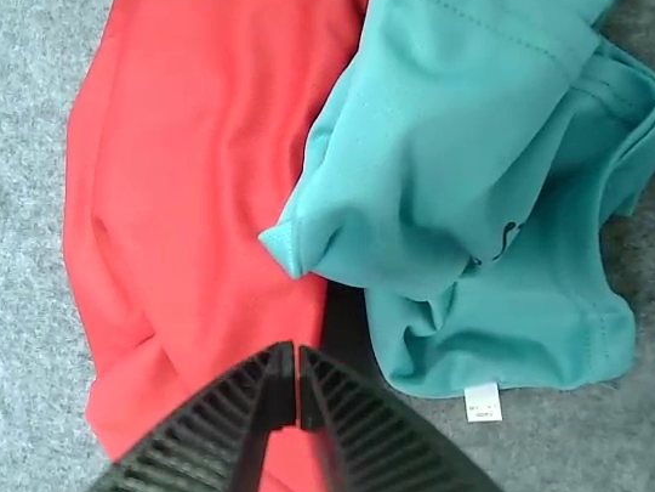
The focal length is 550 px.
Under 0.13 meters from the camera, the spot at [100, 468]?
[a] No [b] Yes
a
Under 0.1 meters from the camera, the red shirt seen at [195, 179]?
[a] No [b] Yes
a
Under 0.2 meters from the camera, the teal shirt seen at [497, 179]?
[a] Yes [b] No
a
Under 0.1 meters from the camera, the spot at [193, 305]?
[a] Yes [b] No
b
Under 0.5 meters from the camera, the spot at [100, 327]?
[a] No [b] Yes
b
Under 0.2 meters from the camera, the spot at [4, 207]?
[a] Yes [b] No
b
